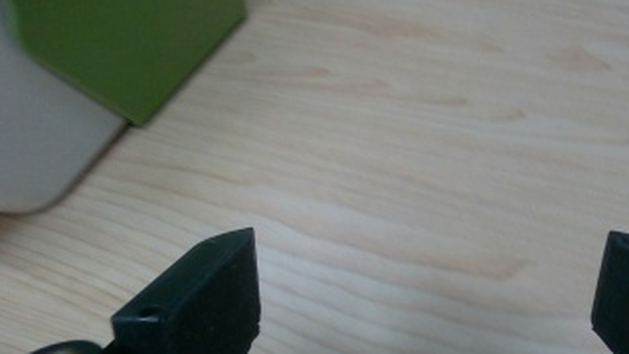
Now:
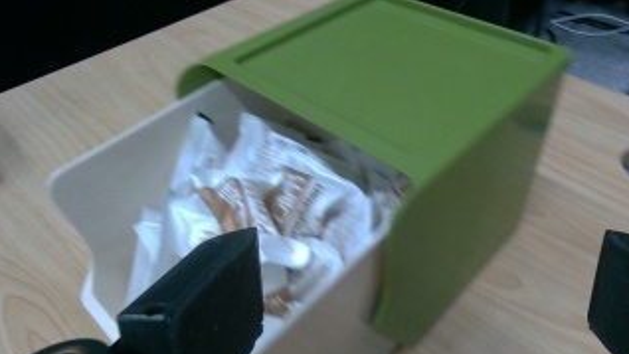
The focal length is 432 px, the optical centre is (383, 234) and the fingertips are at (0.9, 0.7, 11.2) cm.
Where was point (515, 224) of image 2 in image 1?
[243, 16]
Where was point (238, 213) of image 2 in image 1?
out of view
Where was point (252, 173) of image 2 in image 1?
out of view
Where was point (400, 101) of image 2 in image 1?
out of view
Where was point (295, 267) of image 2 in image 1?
out of view
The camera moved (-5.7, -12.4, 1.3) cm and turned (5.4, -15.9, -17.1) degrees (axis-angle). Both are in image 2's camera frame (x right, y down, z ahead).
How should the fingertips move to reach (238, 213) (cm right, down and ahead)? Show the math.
In image 1: out of view, so can't triangulate
Estimated depth ≈ 19.1 cm
Right of the camera = (x - centre x) * depth / focal length = (238 - 383) * 19.1 / 432 = -6.4 cm
Down from the camera = (y - centre y) * depth / focal length = (213 - 234) * 19.1 / 432 = -0.9 cm
Offset = (right, down, depth) - fingertips = (-6.4, -0.9, 19.1) - (0.9, 0.7, 11.2) = (-7.3, -1.6, 7.9) cm
Between the fingers? no
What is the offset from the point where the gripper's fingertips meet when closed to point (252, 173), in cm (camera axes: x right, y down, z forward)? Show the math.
In image 1: out of view, so can't triangulate
Estimated depth ≈ 21.6 cm
Right of the camera = (x - centre x) * depth / focal length = (252 - 383) * 21.6 / 432 = -6.6 cm
Down from the camera = (y - centre y) * depth / focal length = (173 - 234) * 21.6 / 432 = -3.1 cm
Offset = (right, down, depth) - fingertips = (-6.6, -3.1, 21.6) - (0.9, 0.7, 11.2) = (-7.5, -3.8, 10.4) cm
Between the fingers? no
